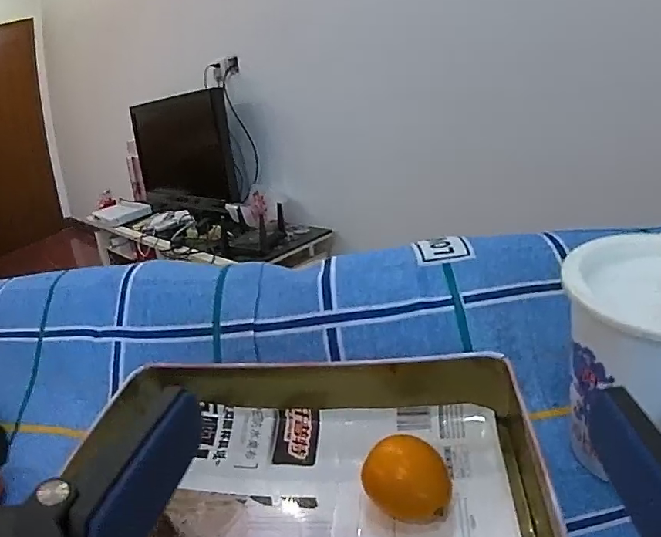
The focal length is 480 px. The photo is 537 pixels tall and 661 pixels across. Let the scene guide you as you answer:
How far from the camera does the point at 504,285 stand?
0.904 feet

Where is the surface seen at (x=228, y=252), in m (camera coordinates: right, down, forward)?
(-0.329, -0.050, 1.505)

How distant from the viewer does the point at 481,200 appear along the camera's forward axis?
1.228 meters

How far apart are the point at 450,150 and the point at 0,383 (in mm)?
1185

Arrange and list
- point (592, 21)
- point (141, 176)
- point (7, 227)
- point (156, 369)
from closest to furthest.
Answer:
point (156, 369), point (592, 21), point (141, 176), point (7, 227)

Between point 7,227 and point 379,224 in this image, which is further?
point 7,227

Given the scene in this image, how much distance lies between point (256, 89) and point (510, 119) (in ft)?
3.247

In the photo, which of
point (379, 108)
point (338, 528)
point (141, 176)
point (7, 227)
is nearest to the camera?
point (338, 528)

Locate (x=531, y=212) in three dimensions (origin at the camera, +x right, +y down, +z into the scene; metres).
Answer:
(0.515, -0.144, 1.138)

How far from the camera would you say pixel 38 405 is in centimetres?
28.1

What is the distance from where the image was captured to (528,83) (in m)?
1.019

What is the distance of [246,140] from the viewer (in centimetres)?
178.6

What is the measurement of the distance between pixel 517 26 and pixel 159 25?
1777 millimetres

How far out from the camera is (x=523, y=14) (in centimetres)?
95.7

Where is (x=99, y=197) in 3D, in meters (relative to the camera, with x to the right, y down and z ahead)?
(-1.765, -0.520, 3.254)

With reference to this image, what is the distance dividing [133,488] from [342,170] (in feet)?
4.911

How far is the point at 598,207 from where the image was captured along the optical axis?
3.296ft

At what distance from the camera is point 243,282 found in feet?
1.041

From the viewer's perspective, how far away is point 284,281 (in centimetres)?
31.0

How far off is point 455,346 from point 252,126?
1656 mm

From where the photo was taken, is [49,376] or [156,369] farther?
[49,376]

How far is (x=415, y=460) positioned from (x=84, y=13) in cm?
355.2
